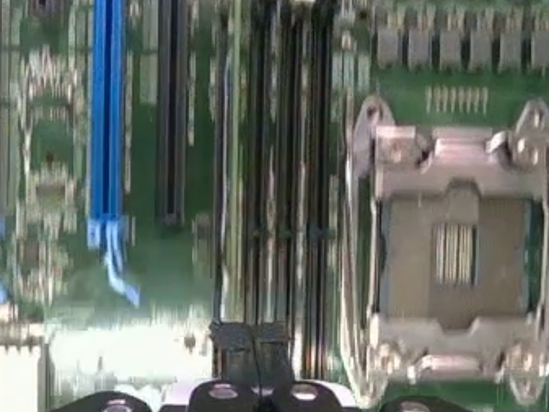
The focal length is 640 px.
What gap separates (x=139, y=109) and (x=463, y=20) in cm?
11.3

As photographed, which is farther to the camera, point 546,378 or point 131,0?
point 546,378

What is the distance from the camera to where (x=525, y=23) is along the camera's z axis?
8.61 inches

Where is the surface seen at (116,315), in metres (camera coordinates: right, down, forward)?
(-0.052, 0.036, 0.213)

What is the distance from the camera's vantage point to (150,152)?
0.681 feet

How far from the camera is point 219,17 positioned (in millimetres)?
205

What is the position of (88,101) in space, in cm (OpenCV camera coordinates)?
(-6.1, -3.4, 20.4)

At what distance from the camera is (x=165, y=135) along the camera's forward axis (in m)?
0.21

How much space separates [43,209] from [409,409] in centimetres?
14.2

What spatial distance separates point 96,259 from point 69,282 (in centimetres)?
1.2

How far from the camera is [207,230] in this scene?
8.39 inches

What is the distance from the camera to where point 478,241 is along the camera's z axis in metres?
0.22

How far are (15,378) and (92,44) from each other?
0.360 feet

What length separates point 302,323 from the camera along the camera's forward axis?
220mm

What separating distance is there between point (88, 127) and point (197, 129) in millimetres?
36

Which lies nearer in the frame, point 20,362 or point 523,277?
point 20,362

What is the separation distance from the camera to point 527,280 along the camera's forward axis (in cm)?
22.7

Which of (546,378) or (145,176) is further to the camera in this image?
(546,378)

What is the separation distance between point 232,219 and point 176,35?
0.06m

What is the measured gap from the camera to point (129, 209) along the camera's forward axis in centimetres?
20.9

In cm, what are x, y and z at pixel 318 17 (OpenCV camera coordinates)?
(1.4, -6.0, 20.2)
